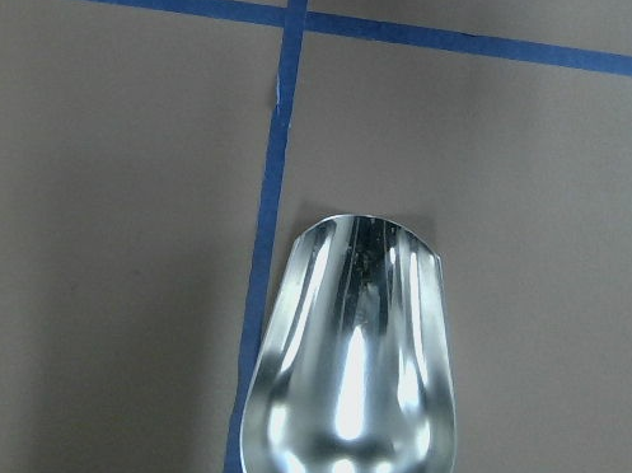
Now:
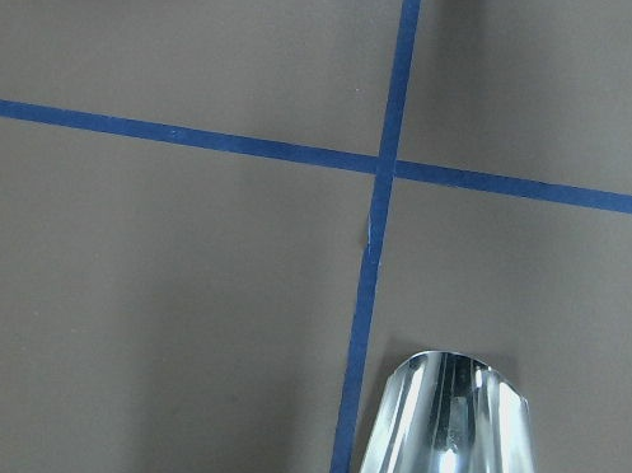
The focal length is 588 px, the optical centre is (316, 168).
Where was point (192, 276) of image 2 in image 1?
[84, 144]
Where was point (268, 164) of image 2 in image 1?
[163, 18]
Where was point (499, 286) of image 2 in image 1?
[416, 146]
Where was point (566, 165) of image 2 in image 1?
[490, 14]
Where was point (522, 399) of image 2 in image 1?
[436, 258]
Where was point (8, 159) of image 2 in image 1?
out of view
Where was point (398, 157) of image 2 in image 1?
[309, 7]
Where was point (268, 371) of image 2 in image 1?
[173, 242]
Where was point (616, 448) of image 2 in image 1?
[531, 305]
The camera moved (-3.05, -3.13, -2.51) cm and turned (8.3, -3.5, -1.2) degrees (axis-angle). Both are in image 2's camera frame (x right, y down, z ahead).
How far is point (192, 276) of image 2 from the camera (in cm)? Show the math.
Match in image 1: (84, 144)
Lens distortion: small
With the camera's turn undone = (84, 144) rotated by (-8.3, 3.5, 1.2) degrees = (123, 225)
Shift in x = 123 - 192 = -69 px
Pixels from centre = 123 - 316 = -193 px
Depth = (focal length * move right - pixels from centre * move ahead) / shift = (588 * (-3.05) - (-193) * (-2.51)) / (-69) = (-1793.4 - 484.43) / (-69) = -2277.83 / (-69) = 33.0 cm
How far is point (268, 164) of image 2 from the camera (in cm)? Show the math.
Match in image 1: (163, 18)
Lens distortion: small
With the camera's turn undone = (163, 18) rotated by (-8.3, 3.5, 1.2) degrees = (206, 105)
Shift in x = 206 - 268 = -62 px
Pixels from centre = 206 - 316 = -110 px
Depth = (focal length * move right - pixels from centre * move ahead) / shift = (588 * (-3.05) - (-110) * (-2.51)) / (-62) = (-1793.4 - 276.1) / (-62) = -2069.5 / (-62) = 33.4 cm
